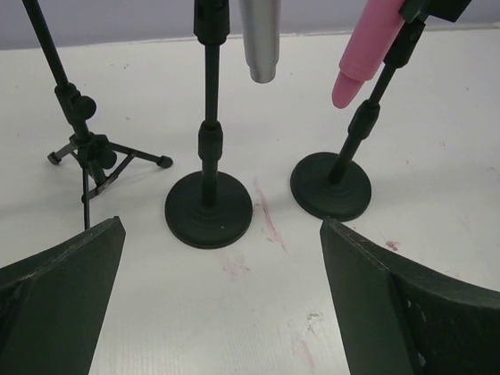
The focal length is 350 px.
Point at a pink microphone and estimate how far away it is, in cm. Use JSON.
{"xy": [379, 25], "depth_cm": 26.1}
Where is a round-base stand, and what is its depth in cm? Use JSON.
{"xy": [342, 201], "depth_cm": 45.4}
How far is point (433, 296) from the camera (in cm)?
6.9
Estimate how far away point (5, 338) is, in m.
0.074
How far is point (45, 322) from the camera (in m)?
0.089
